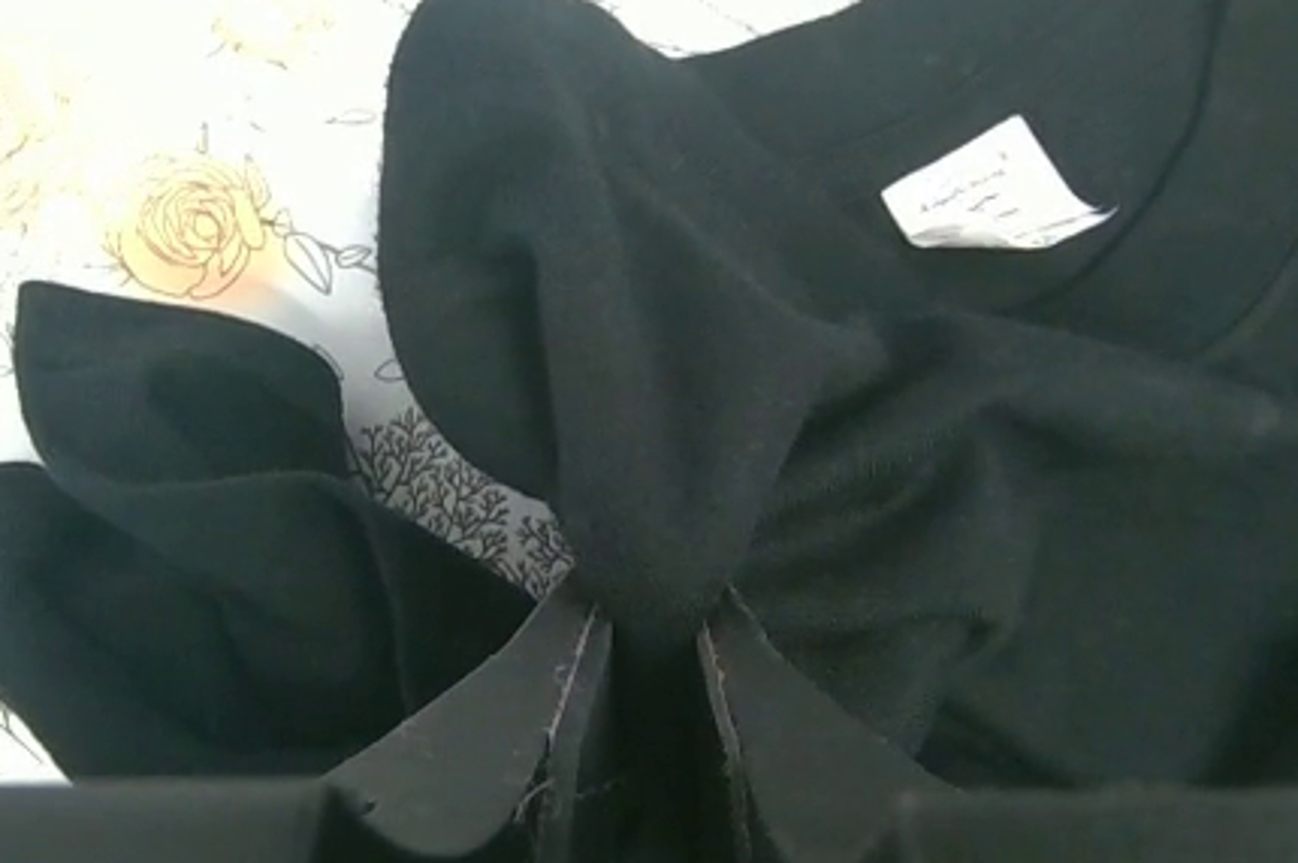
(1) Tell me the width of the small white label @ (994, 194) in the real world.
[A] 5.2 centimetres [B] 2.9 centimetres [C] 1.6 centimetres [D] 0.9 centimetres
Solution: B
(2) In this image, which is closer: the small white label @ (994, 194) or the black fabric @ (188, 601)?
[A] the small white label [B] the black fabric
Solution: B
